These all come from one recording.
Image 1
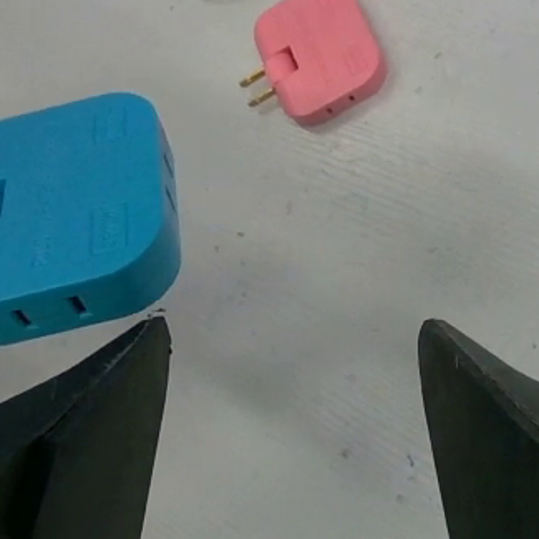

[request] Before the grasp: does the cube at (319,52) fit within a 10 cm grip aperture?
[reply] yes
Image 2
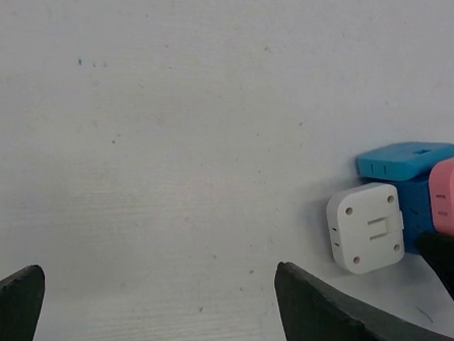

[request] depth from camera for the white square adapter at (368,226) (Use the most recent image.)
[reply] approximately 30.2 cm
